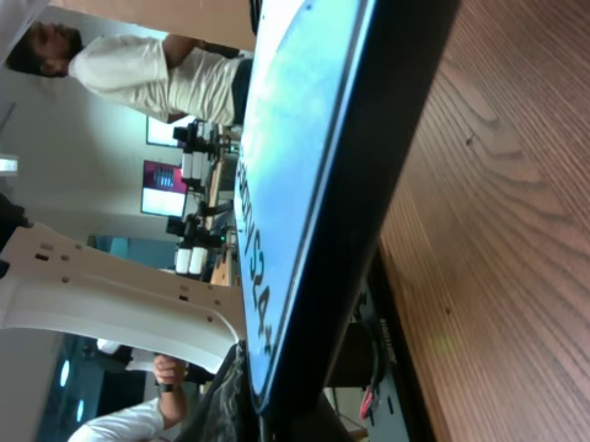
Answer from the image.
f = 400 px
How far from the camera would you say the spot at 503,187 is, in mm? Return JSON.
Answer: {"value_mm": 305}
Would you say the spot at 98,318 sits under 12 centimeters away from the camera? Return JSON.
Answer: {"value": false}
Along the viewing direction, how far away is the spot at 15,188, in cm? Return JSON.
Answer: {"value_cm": 389.7}
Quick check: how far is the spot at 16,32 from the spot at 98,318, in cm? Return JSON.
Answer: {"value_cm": 19.0}
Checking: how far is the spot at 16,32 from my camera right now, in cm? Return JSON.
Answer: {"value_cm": 18.0}
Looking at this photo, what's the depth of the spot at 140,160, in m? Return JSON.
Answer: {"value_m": 3.952}
